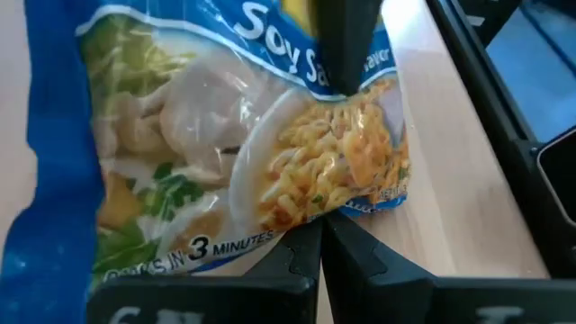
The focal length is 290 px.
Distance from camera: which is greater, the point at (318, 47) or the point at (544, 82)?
the point at (544, 82)
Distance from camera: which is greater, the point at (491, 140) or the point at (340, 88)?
the point at (491, 140)
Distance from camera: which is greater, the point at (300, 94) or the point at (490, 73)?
the point at (490, 73)
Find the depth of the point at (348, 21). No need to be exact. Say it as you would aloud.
eight centimetres
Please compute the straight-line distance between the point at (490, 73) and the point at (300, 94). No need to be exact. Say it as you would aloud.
nineteen centimetres
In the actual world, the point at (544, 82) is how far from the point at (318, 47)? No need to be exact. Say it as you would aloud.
two hundred thirty-three centimetres
